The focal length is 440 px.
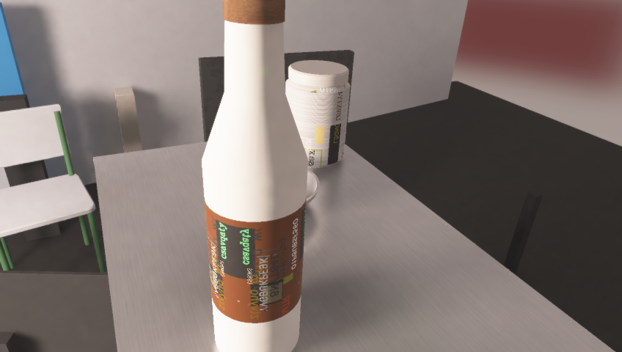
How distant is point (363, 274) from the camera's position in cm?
37.6

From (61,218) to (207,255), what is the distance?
194.8 cm

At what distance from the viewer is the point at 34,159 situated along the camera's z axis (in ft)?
7.267

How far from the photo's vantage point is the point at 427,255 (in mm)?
403

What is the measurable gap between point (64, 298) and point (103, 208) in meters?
0.365

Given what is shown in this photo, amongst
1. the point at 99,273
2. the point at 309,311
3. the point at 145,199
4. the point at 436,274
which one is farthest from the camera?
the point at 99,273

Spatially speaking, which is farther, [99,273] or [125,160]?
[99,273]

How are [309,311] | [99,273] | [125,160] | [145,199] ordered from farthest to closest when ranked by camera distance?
[99,273]
[125,160]
[145,199]
[309,311]

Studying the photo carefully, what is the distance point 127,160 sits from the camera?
1.779ft

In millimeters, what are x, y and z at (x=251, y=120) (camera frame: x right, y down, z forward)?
(-30, -28, 219)

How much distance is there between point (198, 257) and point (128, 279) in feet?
0.192

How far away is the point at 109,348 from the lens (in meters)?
0.768

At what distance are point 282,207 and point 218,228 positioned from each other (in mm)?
38

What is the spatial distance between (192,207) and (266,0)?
0.299m

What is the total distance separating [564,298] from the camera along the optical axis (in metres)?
2.367

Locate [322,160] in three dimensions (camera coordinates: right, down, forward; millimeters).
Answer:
(14, -19, 539)

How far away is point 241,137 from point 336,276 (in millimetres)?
192

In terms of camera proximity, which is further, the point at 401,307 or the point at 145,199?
the point at 145,199

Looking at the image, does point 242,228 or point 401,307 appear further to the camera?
point 401,307

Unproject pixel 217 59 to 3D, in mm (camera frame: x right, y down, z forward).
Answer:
(-386, -483, 1808)

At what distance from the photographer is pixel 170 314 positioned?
1.066ft

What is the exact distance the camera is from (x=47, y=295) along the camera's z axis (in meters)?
0.707

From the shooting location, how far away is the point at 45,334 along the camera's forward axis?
0.747 metres
